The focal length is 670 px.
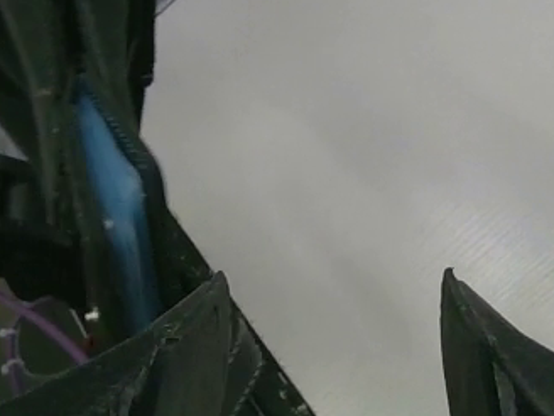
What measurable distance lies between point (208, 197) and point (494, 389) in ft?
1.714

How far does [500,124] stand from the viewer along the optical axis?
0.493 m

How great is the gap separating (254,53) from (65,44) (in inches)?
17.99

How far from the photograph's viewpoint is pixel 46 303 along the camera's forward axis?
63.3 centimetres

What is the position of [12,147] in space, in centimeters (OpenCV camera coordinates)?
(-28.3, -6.5, 75.4)

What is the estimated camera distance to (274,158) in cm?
58.3

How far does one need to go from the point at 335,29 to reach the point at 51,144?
45.6 centimetres

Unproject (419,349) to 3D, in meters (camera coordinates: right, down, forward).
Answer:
(0.100, 0.098, 0.454)

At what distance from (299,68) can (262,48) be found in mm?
55

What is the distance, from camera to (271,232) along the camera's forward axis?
1.812 ft

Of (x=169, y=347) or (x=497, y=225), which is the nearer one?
(x=169, y=347)

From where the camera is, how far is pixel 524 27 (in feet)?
1.700

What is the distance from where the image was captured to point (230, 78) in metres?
0.648

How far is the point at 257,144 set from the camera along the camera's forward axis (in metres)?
0.598

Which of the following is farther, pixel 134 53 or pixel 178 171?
pixel 178 171

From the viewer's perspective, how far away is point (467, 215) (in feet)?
1.565

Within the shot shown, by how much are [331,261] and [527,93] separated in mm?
200

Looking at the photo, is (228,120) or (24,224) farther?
(228,120)

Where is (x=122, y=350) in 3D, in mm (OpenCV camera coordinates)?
(-23, 22, 105)

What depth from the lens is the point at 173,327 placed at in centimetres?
11.4

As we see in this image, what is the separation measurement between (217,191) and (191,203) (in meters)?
0.026

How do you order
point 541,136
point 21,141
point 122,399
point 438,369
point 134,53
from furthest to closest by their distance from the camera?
point 541,136 → point 438,369 → point 134,53 → point 21,141 → point 122,399

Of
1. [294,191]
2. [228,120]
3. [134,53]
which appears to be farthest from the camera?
[228,120]
